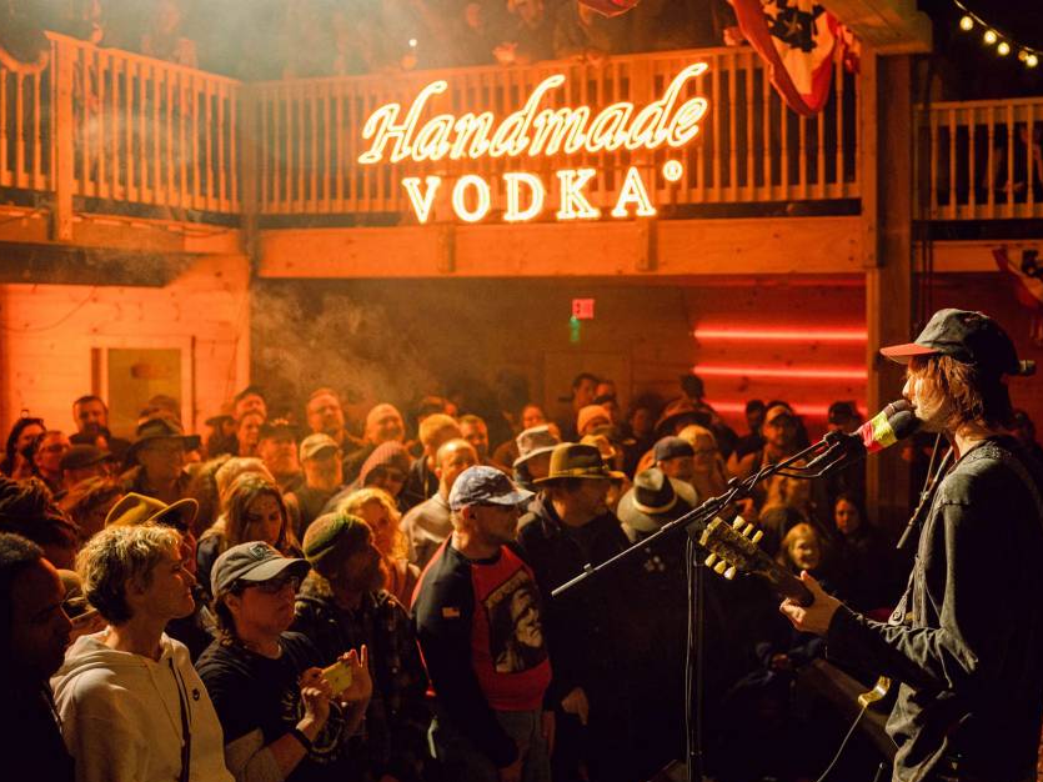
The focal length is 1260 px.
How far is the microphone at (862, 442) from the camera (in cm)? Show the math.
Opposite edges: (804, 466), (916, 413)
Real size across the view ≈ 33.1 cm
Apparent size = √((916 - 804)² + (466 - 413)²) = 124 px
Depth = focal length × real size / apparent size = 1260 × 33.1 / 124 = 336.3 cm
